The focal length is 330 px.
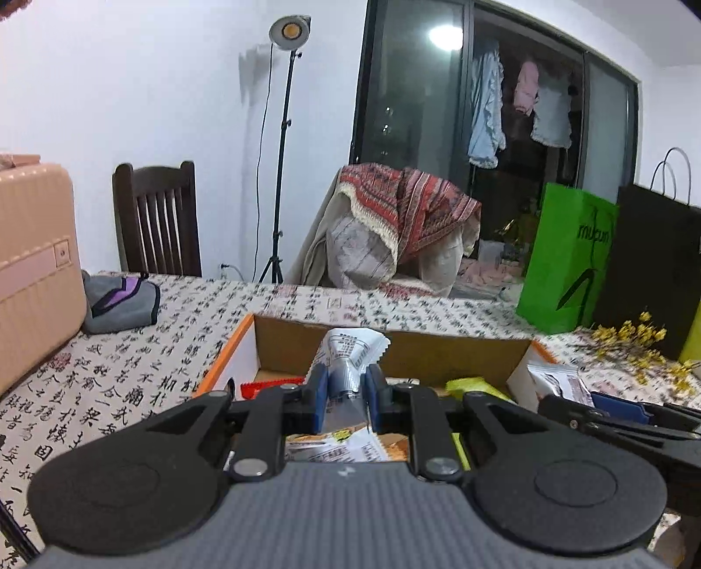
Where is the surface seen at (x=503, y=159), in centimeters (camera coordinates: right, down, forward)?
(158.8, -135.2, 288.3)

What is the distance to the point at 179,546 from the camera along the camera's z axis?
0.035 m

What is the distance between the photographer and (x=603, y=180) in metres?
1.847

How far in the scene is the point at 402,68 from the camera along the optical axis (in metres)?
1.617

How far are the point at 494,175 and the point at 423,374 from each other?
130.39 inches

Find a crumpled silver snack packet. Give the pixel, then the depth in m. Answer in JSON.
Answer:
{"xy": [350, 355], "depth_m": 0.151}

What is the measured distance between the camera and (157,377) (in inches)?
12.12

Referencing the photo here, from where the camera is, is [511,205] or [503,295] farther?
[511,205]

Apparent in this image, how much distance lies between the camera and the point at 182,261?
0.954m

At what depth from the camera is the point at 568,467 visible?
0.050m

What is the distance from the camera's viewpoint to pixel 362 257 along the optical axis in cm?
103.9

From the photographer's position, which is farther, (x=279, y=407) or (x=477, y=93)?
(x=477, y=93)

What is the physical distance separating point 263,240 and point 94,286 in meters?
1.327

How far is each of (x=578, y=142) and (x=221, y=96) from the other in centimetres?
301.3

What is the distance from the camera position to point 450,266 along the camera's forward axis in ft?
3.991

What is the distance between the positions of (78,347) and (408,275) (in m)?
1.075

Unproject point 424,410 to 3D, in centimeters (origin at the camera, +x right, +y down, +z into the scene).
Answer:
(2.1, 3.3, 8.5)

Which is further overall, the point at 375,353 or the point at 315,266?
the point at 315,266

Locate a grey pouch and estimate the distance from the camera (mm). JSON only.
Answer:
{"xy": [118, 301], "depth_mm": 416}

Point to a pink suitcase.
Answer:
[31, 272]
